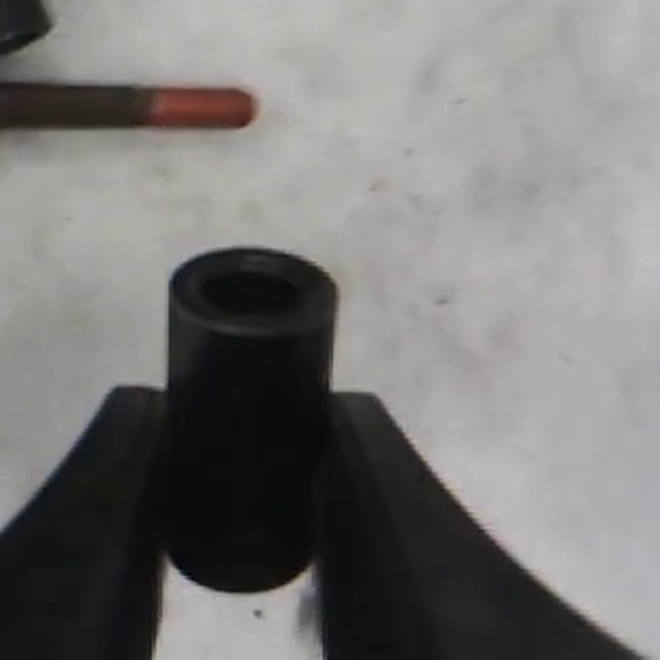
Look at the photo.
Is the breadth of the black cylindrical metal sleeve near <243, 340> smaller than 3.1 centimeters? yes
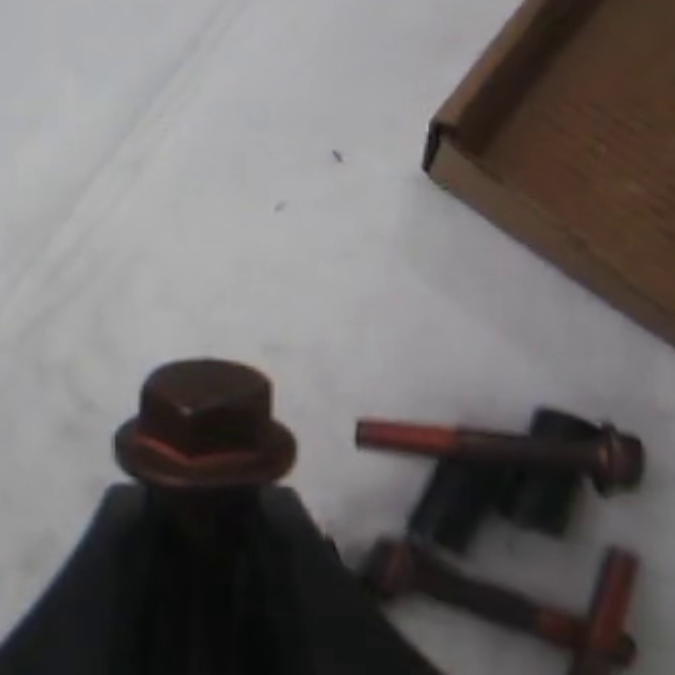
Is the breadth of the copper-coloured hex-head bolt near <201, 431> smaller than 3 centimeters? yes
